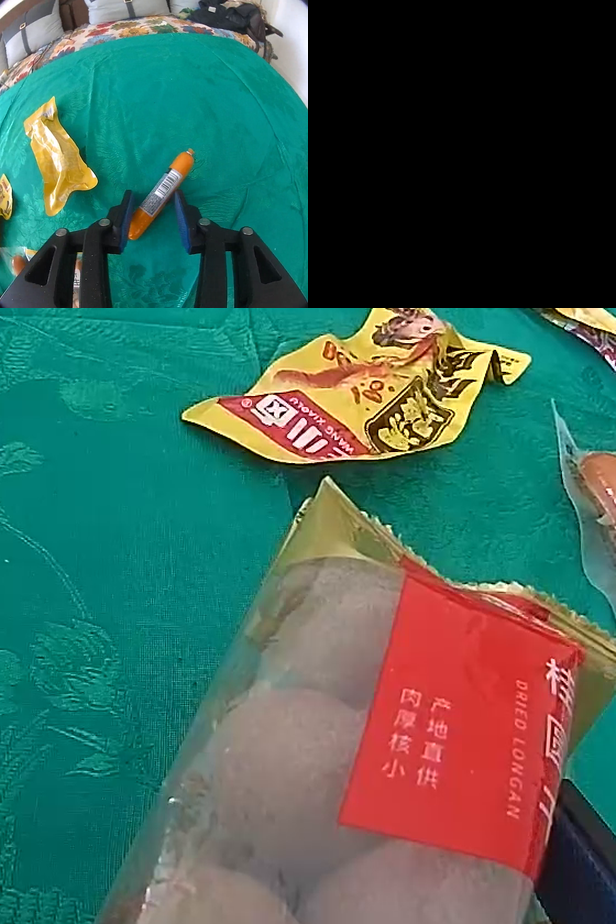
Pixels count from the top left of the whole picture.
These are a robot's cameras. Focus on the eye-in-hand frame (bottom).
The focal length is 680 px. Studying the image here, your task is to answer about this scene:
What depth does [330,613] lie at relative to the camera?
10.1 cm

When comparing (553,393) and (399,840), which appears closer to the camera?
(399,840)

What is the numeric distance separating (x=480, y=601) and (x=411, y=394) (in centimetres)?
12.7

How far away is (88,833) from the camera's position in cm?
11.5

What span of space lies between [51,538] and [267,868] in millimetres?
106

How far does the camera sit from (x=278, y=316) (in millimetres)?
251

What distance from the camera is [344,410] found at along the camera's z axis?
0.644 ft

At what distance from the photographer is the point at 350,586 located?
0.104 meters

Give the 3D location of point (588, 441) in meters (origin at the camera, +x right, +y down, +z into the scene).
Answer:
(0.118, -0.070, 0.259)

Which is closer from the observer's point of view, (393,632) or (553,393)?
(393,632)

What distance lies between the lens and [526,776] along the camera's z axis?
3.55 inches

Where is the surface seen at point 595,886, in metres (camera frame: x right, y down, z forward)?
(0.044, 0.040, 0.090)

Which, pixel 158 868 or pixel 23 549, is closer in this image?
pixel 158 868

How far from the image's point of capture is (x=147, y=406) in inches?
7.59

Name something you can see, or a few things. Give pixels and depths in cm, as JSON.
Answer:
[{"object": "longan bag", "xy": [327, 895], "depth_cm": 7.7}]

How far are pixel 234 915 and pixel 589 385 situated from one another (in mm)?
304

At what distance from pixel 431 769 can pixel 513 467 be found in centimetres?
16.7

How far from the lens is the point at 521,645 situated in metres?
0.102
